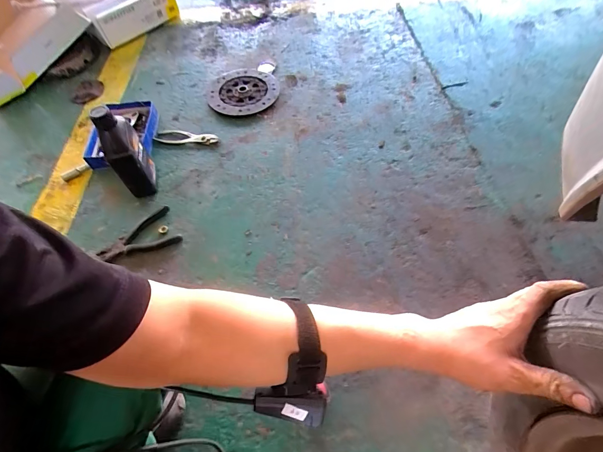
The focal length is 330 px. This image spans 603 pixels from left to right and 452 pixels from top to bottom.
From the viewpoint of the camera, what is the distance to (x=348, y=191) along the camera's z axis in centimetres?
82.4

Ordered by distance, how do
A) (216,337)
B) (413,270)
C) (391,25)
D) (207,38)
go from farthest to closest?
(391,25) > (207,38) > (413,270) > (216,337)

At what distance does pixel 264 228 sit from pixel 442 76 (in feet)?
2.58

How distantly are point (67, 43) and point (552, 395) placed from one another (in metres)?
1.55

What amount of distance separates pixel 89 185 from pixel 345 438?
0.86 metres

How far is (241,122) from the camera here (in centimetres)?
94.2

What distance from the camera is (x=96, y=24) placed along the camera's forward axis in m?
1.07

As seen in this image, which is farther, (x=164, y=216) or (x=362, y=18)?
(x=362, y=18)

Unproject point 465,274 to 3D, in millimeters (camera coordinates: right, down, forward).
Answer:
(348, 102, 688)

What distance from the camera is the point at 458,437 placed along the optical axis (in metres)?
0.54

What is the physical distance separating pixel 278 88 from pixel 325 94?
15.0 centimetres

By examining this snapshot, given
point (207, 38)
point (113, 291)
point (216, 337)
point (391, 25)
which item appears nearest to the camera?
point (113, 291)

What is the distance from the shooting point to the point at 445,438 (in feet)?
1.78

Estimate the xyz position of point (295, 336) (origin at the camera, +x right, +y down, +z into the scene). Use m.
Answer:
(-0.006, 0.099, 0.291)

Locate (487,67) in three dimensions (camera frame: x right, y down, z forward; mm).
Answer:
(611, -522, 1064)

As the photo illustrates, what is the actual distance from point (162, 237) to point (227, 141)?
34.4 cm

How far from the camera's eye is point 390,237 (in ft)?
2.46

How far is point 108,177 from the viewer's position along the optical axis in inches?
33.72

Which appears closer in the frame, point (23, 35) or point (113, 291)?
point (113, 291)

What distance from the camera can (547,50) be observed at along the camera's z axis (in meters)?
1.09

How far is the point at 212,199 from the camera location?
82.4cm

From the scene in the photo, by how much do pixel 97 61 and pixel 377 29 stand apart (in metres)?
1.03

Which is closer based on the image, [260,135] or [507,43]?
[260,135]
